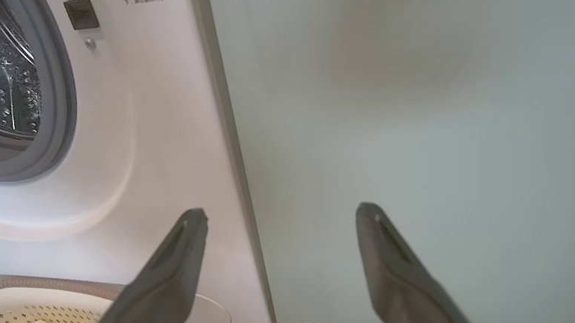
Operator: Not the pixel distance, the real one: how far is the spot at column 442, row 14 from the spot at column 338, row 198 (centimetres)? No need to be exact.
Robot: 17 centimeters
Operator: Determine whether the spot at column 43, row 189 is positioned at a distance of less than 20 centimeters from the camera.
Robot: no
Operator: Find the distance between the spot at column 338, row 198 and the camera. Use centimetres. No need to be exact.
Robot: 33 centimeters
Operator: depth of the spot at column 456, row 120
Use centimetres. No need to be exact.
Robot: 27 centimeters
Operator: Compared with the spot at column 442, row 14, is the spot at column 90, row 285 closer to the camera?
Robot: no
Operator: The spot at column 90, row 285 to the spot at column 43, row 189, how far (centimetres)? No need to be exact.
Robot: 15 centimeters
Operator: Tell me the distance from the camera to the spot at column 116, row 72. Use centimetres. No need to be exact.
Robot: 30 centimeters
